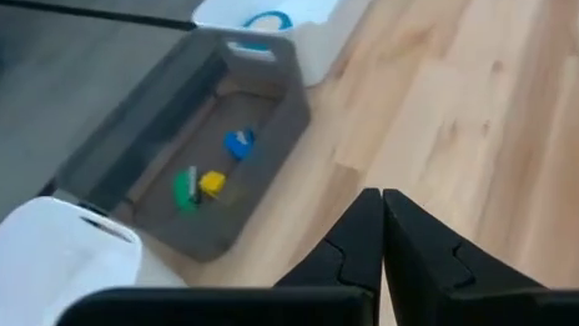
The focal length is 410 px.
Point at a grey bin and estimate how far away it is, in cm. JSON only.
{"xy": [211, 93], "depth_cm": 45.1}
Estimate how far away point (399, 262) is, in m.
0.083
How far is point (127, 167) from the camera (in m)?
0.387
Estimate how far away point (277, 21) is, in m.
0.476
